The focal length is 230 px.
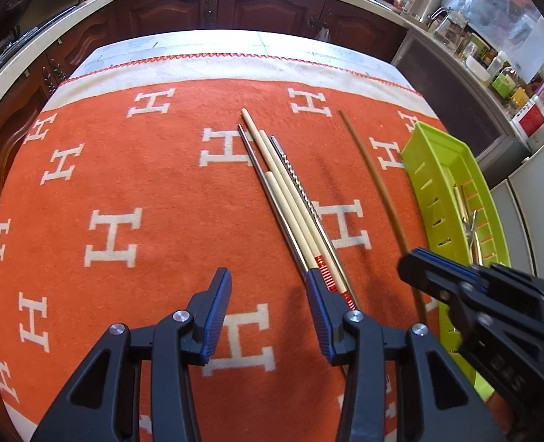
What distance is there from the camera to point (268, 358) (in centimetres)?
12.1

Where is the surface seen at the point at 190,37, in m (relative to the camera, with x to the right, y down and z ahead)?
(-0.139, -0.311, 0.268)

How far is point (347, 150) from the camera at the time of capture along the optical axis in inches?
7.98

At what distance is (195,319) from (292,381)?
8.7cm

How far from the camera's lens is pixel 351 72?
28.4 cm

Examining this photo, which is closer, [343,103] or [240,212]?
[240,212]

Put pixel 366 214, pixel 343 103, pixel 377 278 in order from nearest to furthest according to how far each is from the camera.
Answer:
pixel 377 278 → pixel 366 214 → pixel 343 103

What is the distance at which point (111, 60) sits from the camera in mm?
218

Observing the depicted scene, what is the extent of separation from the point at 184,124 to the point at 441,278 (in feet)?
0.741

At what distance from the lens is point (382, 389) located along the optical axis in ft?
0.141

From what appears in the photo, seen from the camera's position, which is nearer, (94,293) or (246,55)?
(94,293)

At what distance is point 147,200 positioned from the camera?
14.6 centimetres

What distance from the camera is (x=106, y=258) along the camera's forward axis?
12.3 centimetres

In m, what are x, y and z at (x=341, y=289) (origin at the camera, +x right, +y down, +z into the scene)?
(0.047, 0.047, 0.142)

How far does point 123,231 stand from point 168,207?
39mm

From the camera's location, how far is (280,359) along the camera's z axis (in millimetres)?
122

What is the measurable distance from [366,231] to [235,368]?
13.9 cm

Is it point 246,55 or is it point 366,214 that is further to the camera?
point 246,55

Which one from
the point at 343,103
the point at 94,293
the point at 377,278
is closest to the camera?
the point at 94,293

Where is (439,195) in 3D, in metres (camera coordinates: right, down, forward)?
(0.153, -0.022, 0.163)

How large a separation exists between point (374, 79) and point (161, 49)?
0.351 m

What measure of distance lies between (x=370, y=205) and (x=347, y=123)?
0.101 metres

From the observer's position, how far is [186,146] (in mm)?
170
